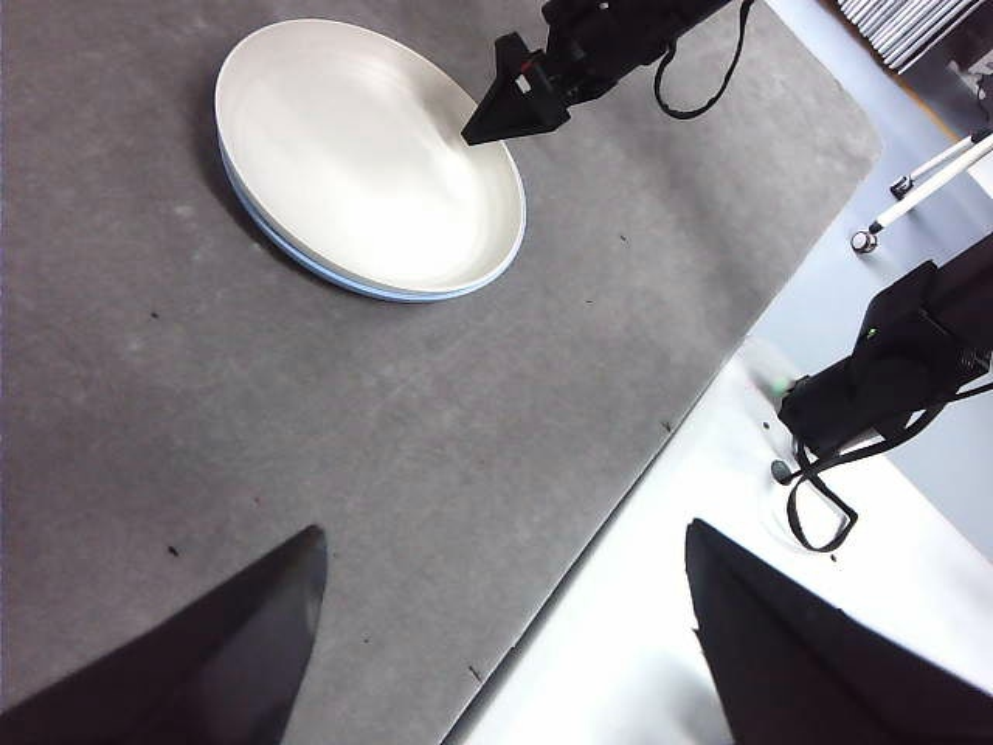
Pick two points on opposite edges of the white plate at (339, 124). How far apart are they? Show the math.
Real size ≈ 20.9 cm
Edge pixels: (239, 45), (494, 277)
Apparent size = sqrt((494 - 239)^2 + (277 - 45)^2) = 345 px
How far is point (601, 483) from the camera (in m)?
0.453
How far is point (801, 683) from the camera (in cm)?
8.2
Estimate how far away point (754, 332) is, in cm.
62.5
